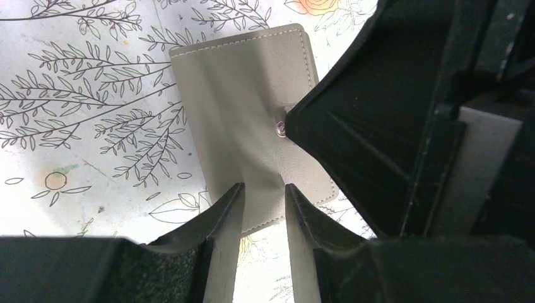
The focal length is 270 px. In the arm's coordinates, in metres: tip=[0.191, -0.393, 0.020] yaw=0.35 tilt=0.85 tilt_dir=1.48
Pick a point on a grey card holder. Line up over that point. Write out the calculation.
Grey card holder: pixel (246, 76)
Going straight down, the gripper lands at: (260, 186)
Error right in the image ≈ -0.009 m
Error up in the image ≈ 0.060 m
Image right, in the arm's axes = (cos(yaw), sin(yaw)) = (cos(0.35), sin(0.35)) = (0.939, 0.343)
Image up, in the arm's axes = (-sin(yaw), cos(yaw)) = (-0.343, 0.939)
Move = error right × image right + error up × image up = -0.009 × (0.939, 0.343) + 0.060 × (-0.343, 0.939) = (-0.029, 0.053) m
Goal = tip + move = (0.191, -0.393) + (-0.029, 0.053) = (0.162, -0.340) m
Length of the move = √((-0.029)² + 0.053²) = 0.060 m
Lined up to begin with (within 0.02 m)? 0.060 ≥ 0.02, so no
